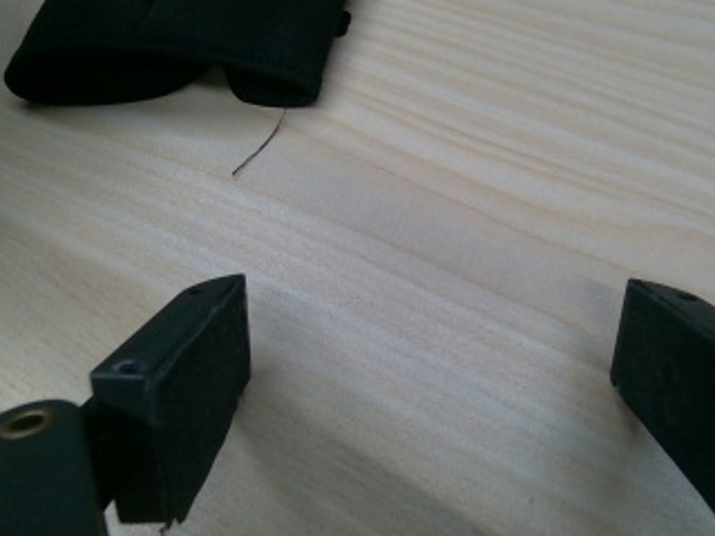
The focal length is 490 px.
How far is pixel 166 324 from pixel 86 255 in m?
0.07

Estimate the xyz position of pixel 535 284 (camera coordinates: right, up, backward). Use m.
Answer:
(0.043, -0.004, -0.114)

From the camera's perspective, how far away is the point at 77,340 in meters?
0.11

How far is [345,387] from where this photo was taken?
4.13 inches

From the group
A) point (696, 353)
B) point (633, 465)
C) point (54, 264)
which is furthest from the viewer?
point (54, 264)

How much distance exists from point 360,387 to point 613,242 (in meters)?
0.07

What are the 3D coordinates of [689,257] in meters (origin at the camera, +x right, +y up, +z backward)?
(0.082, 0.003, -0.115)

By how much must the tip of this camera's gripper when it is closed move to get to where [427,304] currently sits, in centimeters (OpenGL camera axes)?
(0.2, 0.0, -0.1)

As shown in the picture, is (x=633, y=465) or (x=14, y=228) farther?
(x=14, y=228)

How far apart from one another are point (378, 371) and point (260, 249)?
0.04m

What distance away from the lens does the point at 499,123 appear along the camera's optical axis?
13.9cm

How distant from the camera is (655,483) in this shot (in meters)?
0.09

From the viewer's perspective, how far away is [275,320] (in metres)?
0.11

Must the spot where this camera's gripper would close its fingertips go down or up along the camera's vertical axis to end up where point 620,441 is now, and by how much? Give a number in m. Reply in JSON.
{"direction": "down", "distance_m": 0.027}

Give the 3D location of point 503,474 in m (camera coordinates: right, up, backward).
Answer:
(0.029, -0.041, -0.095)

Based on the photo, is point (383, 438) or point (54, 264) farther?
point (54, 264)

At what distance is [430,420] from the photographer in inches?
3.96

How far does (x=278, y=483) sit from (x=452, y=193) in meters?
0.08

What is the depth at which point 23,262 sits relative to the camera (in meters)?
0.12

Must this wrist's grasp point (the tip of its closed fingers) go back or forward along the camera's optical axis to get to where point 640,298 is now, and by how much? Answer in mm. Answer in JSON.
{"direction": "back", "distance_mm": 30}

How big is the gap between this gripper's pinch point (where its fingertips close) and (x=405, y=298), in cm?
0.4

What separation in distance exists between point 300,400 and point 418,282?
0.126 ft

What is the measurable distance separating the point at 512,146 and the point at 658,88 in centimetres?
5.3

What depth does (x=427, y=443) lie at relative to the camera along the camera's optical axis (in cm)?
9.9

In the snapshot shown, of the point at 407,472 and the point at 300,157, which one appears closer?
the point at 407,472

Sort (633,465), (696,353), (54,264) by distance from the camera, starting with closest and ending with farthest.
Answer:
1. (696,353)
2. (633,465)
3. (54,264)

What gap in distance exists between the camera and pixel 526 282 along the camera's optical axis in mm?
115
